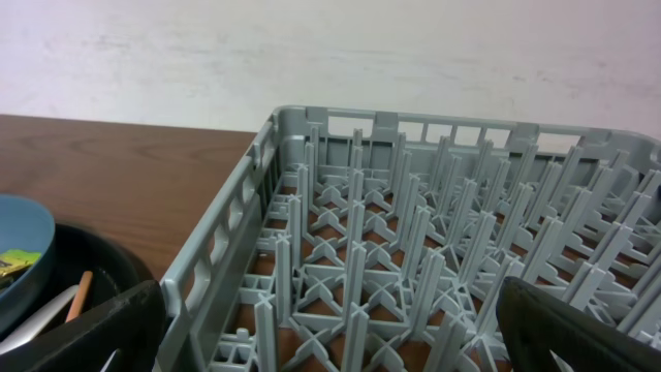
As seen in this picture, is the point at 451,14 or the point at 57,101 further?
the point at 57,101

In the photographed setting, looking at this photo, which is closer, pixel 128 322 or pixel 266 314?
pixel 128 322

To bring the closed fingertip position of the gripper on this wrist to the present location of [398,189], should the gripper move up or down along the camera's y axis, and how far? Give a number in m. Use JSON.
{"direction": "up", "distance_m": 0.029}

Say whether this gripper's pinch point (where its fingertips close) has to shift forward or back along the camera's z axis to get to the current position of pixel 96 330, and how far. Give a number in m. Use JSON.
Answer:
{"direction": "back", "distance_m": 0.030}

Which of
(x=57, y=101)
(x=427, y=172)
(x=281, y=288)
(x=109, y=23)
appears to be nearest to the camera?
(x=281, y=288)

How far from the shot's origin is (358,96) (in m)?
0.574

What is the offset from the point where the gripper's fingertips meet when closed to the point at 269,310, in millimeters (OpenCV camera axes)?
(-32, 35, 90)

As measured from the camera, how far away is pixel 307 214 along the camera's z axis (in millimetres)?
343

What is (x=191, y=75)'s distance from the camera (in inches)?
22.75

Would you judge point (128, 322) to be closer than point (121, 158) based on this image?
Yes

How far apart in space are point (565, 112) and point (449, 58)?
22.4 centimetres

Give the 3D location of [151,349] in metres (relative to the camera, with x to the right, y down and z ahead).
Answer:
(-0.044, 0.041, 0.083)

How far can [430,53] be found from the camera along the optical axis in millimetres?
534

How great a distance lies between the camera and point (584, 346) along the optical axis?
0.201ft

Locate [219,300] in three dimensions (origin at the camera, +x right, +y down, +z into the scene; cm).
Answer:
(-7.9, 8.5, 24.6)

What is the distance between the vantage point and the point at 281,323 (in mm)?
272

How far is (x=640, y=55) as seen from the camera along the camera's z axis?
51.4 centimetres

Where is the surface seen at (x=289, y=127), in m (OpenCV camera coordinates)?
(-0.052, -0.078, 0.461)

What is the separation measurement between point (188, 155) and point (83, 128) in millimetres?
240

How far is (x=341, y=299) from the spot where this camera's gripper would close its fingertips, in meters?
0.212

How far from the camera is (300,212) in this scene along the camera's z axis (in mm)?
281

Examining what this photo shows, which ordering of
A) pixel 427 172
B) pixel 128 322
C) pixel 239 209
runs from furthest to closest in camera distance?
pixel 427 172, pixel 239 209, pixel 128 322

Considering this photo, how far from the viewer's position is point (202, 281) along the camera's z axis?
0.752ft

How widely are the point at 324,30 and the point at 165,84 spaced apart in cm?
29.4

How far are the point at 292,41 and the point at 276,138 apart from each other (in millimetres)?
206

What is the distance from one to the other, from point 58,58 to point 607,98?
0.936m

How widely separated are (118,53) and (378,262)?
21.97 inches
